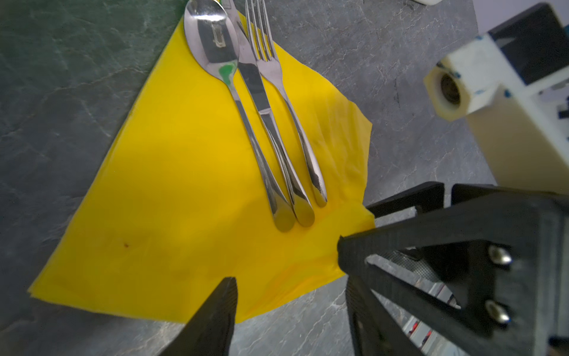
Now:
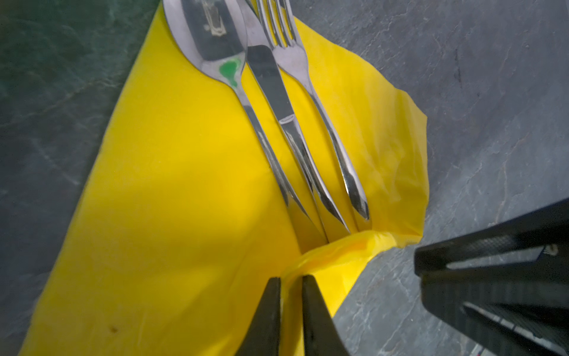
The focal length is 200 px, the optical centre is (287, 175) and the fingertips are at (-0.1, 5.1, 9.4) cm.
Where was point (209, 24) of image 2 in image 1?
[214, 38]
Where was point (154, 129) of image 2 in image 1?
[169, 105]
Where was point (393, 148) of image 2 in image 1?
[345, 143]
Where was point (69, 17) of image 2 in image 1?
[116, 23]
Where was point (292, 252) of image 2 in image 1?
[265, 210]
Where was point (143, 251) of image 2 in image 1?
[153, 190]
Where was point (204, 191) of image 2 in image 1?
[201, 154]
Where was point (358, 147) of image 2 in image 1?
[318, 138]
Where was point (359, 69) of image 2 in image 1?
[320, 83]
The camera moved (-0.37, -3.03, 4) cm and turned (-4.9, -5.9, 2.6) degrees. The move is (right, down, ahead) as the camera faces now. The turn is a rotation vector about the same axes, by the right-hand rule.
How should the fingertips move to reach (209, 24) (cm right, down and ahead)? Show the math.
Same point in image 1: (214, 38)
Lens distortion: small, but non-square pixels can throw off triangulation
Estimated depth ≈ 9.6 cm
Right of the camera ≈ -3.8 cm
Down from the camera ≈ -6.8 cm
Offset = (right, down, depth) - fingertips = (-3.8, -6.8, 9.6) - (-0.1, 5.1, 9.4) = (-3.7, -11.9, 0.2) cm
Would the fingertips close on that exact spot? no
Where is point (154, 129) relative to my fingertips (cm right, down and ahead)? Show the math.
Same point in image 1: (169, 105)
Lens distortion: small
With the camera's turn undone = (169, 105) rotated by (4.9, 5.9, -2.6) degrees = (189, 95)
Parallax in x = 189 - 154 = 35 px
Pixels from centre = 189 - 287 = -98 px
Depth = (focal length × move right - pixels from centre × move ahead) / parallax = (200 × (-0.37) - (-98) × 4) / 35 = (-74 - (-392)) / 35 = 318 / 35 = 9.1 cm
Right of the camera ≈ -6.1 cm
Down from the camera ≈ -1.9 cm
Offset = (right, down, depth) - fingertips = (-6.1, -1.9, 9.1) - (-0.1, 5.1, 9.4) = (-6.0, -7.0, -0.3) cm
Would the fingertips close on that exact spot? no
